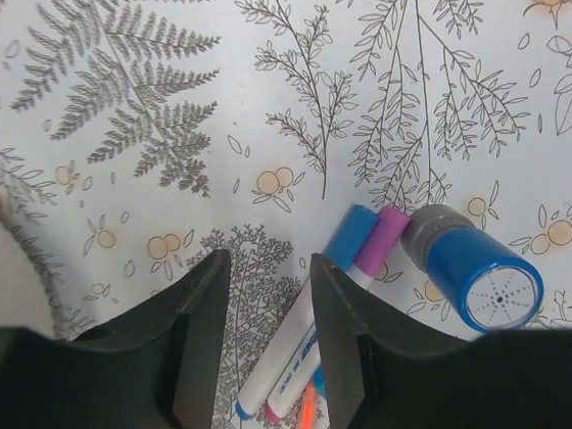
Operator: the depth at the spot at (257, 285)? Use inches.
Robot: 7.5
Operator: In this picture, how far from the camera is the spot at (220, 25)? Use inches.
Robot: 6.2
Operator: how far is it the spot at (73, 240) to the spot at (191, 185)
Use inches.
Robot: 2.5
